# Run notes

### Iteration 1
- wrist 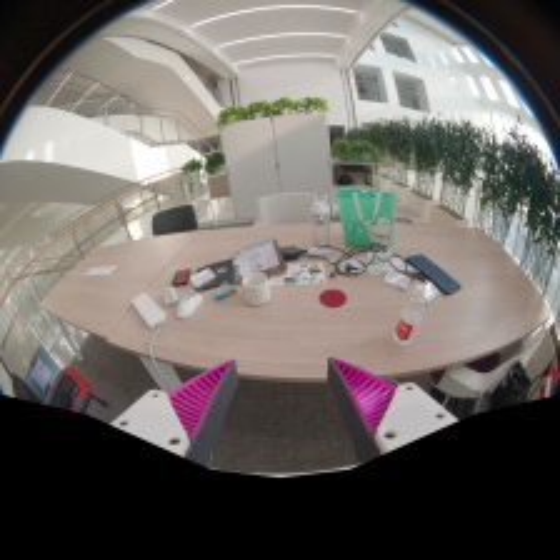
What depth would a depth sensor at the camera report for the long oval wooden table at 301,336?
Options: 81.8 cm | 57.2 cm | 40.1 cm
57.2 cm
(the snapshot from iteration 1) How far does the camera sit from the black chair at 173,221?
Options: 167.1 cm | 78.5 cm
167.1 cm

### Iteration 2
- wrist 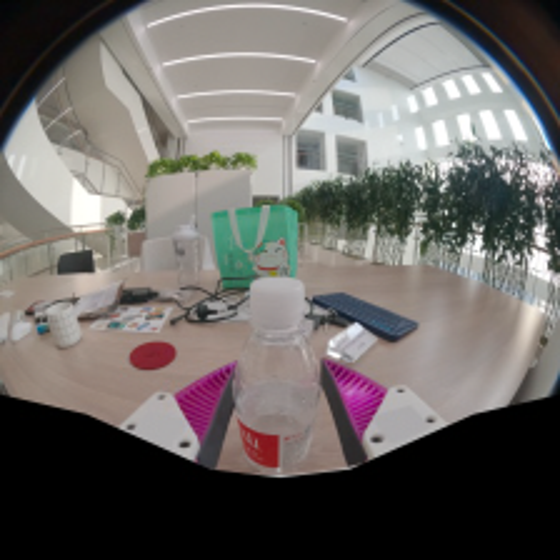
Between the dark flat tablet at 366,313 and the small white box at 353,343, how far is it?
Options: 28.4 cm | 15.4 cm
15.4 cm
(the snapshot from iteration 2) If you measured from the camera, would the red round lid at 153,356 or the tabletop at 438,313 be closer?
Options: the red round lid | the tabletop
the red round lid
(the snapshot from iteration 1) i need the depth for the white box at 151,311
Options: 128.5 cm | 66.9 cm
66.9 cm

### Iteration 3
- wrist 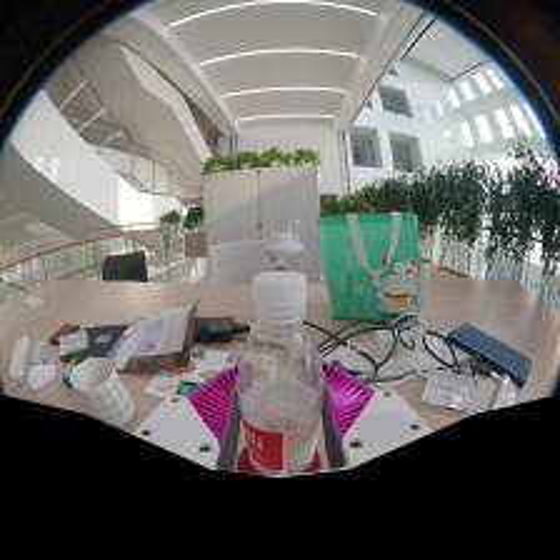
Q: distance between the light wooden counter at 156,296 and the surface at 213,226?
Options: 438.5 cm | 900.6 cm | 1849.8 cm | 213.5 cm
213.5 cm

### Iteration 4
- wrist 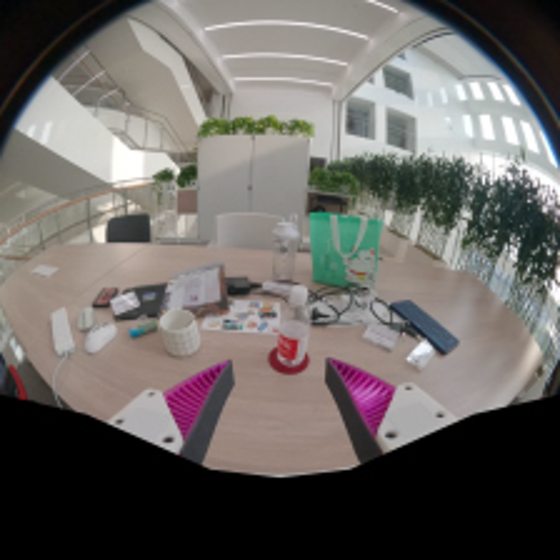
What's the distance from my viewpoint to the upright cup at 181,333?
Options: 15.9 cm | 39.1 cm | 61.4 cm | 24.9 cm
39.1 cm
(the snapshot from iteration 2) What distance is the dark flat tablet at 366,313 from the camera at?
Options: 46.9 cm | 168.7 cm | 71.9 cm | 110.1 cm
46.9 cm
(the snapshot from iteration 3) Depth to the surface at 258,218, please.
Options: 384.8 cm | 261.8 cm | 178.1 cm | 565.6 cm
261.8 cm
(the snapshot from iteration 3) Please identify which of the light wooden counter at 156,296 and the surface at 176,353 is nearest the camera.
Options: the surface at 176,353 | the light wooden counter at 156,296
the surface at 176,353
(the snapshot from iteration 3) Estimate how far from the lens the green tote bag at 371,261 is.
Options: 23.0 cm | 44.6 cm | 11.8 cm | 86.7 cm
44.6 cm
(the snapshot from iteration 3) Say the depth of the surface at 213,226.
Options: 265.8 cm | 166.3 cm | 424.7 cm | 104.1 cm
265.8 cm
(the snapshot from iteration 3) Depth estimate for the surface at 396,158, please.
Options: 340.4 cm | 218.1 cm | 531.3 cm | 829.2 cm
531.3 cm
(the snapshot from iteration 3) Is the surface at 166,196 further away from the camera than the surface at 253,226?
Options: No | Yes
Yes
